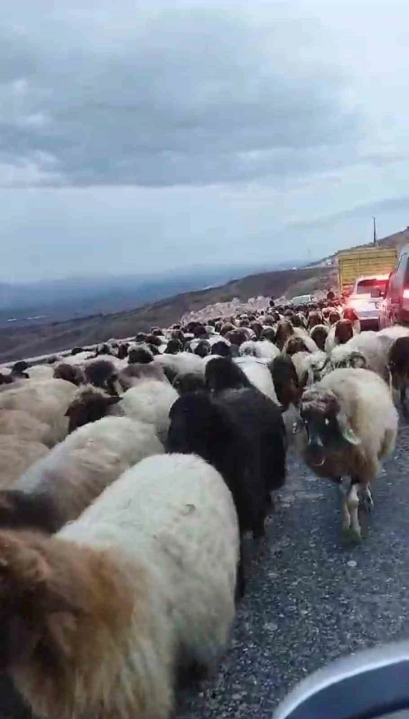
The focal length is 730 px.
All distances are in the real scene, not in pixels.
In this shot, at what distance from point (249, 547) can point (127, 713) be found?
3683 millimetres

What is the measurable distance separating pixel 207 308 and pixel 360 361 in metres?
56.3

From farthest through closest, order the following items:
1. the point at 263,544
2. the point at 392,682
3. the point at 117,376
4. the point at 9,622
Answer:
the point at 117,376 → the point at 263,544 → the point at 9,622 → the point at 392,682

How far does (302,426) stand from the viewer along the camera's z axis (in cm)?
780

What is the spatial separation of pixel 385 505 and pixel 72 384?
478 centimetres

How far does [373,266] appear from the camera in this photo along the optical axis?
37156 mm

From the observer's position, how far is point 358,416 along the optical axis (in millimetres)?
7117

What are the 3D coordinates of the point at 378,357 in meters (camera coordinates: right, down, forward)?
(2.64, -0.03, 11.12)

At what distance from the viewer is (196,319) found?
170 ft

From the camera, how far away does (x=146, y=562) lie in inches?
146

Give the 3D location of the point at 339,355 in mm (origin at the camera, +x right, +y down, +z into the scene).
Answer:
(1920, -60, 10383)

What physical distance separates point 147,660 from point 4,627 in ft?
2.75

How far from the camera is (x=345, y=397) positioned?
24.0 feet

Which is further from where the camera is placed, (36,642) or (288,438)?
(288,438)

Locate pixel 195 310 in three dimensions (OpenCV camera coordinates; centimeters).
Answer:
(-93, -494, 7338)

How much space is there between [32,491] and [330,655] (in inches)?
91.5

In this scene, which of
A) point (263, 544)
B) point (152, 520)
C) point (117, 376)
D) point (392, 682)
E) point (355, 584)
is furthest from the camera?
point (117, 376)

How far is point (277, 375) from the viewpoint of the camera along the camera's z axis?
35.2 ft

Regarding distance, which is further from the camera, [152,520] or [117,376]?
[117,376]

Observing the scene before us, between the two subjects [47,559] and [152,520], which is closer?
[47,559]

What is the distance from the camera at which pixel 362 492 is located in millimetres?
7387

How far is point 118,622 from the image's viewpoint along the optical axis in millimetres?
2938

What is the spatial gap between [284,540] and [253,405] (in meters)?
1.29
